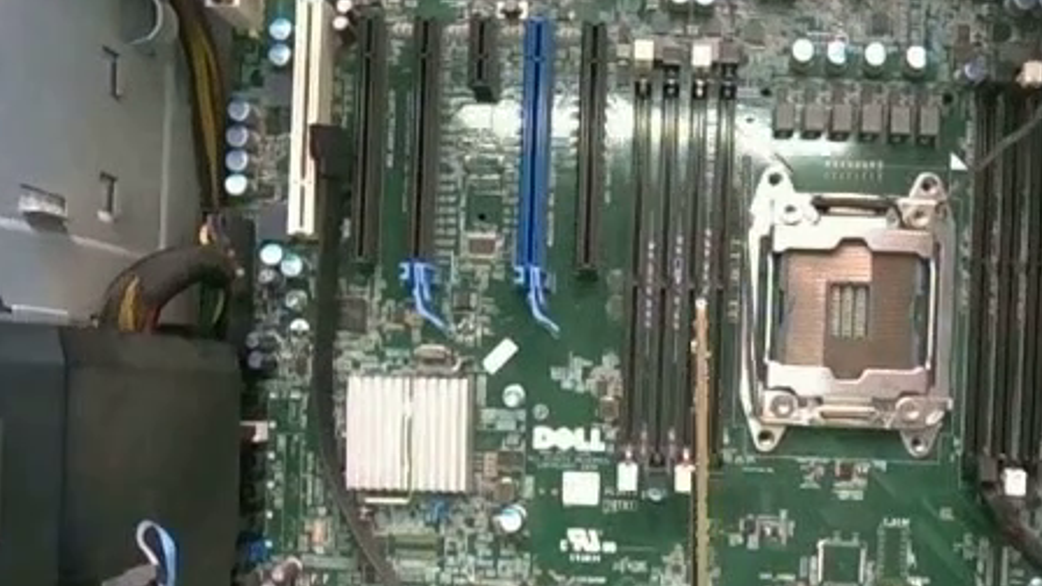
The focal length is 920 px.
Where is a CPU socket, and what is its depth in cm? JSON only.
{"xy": [847, 308], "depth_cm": 33.5}
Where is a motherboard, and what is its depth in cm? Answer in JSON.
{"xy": [719, 245], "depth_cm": 33.3}
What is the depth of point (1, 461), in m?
0.214
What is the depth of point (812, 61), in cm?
33.6
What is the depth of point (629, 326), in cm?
33.3
